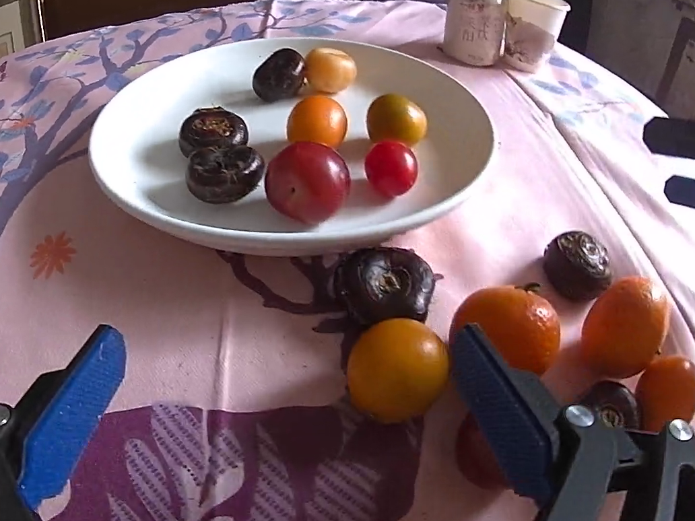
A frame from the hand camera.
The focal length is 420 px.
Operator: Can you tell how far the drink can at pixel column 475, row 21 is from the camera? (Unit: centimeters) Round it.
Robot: 35
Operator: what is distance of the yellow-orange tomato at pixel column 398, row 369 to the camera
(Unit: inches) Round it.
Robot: 5
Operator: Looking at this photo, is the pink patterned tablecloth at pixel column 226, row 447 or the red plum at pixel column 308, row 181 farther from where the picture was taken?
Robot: red plum
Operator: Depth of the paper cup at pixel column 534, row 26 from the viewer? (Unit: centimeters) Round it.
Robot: 33
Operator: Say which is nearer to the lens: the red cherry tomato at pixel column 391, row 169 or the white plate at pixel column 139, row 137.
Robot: red cherry tomato
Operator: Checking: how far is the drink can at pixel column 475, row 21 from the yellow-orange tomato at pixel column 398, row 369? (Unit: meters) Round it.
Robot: 0.36
